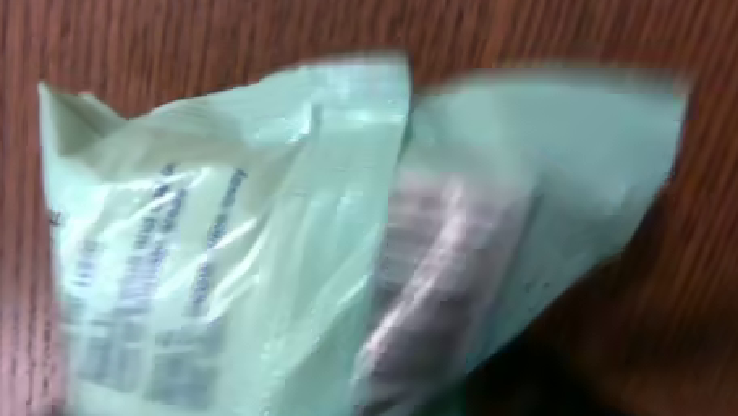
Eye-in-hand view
quick check: the pale green packet seen at (x=329, y=259) or the spot at pixel (x=712, y=15) closer to cam?
Should be the pale green packet seen at (x=329, y=259).
Estimate the camera's range to the spot at pixel (x=68, y=154).
About 6.0 cm from the camera.
If you measured straight from the pale green packet seen at (x=329, y=259) to the spot at pixel (x=175, y=292) with a ruler, what would you get?
Straight line: 1.6 cm.
depth check: the spot at pixel (x=355, y=188) vs the spot at pixel (x=688, y=387), which is farther
The spot at pixel (x=688, y=387) is more distant.
How far into the scene is the spot at pixel (x=175, y=292), counting from the camera?
Roughly 5.4 cm.
